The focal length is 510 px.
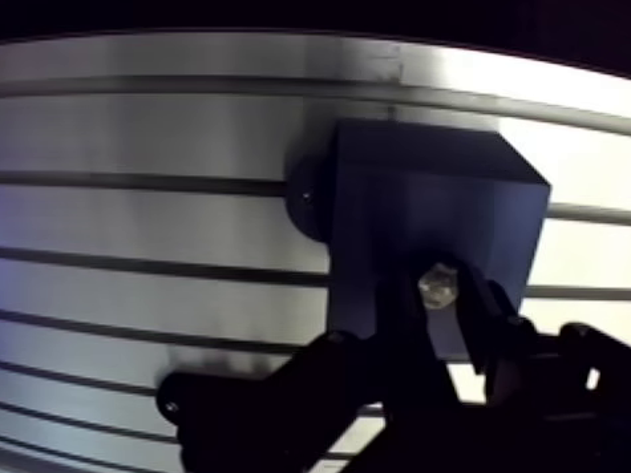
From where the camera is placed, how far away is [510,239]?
0.556 ft

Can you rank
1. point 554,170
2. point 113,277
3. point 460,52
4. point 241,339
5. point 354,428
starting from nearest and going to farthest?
point 460,52 < point 554,170 < point 113,277 < point 241,339 < point 354,428

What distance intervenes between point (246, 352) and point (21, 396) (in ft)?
0.657

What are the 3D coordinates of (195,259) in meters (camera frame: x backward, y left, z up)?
(-0.264, 0.063, -0.012)

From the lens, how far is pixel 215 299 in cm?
27.7

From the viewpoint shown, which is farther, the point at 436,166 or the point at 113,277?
the point at 113,277

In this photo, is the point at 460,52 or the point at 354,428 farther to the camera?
the point at 354,428

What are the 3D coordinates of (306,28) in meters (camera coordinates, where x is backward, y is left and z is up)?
(-0.214, 0.005, 0.093)

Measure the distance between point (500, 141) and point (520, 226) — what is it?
55 millimetres

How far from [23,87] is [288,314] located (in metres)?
0.192

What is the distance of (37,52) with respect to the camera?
0.214 metres

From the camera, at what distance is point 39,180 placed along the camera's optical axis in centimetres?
25.2

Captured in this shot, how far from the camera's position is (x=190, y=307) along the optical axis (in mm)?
280

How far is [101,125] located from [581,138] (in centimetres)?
23.4

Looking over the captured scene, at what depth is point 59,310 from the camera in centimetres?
28.9

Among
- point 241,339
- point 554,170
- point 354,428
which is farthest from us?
point 354,428

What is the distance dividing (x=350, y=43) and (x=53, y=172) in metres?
0.170

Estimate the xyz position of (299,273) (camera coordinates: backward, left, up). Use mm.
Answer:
(-272, 8, -19)

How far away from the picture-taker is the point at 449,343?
182 millimetres

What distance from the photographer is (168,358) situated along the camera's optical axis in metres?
0.301

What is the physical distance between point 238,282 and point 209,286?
1.7cm

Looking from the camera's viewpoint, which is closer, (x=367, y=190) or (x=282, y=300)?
(x=367, y=190)

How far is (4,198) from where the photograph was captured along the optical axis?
0.834ft
